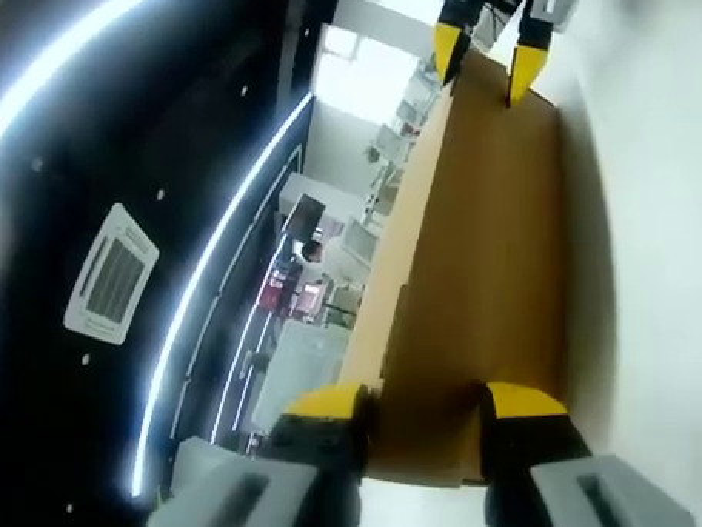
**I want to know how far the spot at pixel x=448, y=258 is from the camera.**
about 13 cm

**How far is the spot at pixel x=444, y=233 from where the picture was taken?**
about 14 cm

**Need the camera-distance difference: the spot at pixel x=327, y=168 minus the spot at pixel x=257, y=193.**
about 125 cm

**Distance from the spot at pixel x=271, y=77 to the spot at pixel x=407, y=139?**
about 197 cm

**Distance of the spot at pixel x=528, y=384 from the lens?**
about 12 cm

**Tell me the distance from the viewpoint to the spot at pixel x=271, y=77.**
about 357 cm

